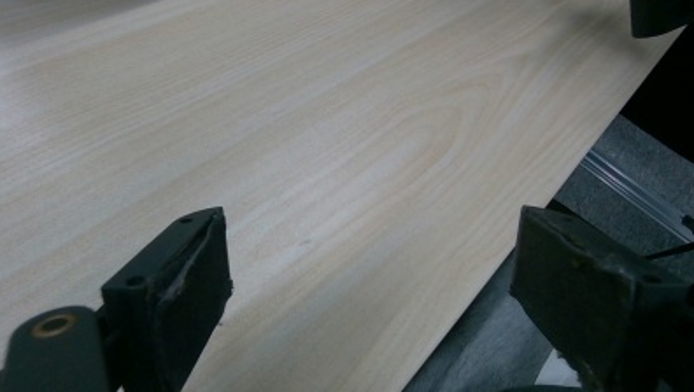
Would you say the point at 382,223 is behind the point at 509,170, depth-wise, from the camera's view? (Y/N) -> N
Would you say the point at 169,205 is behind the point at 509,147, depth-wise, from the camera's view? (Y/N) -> N
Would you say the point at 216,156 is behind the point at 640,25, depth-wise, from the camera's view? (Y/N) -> N
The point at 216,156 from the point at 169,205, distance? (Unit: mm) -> They're about 28 millimetres apart.
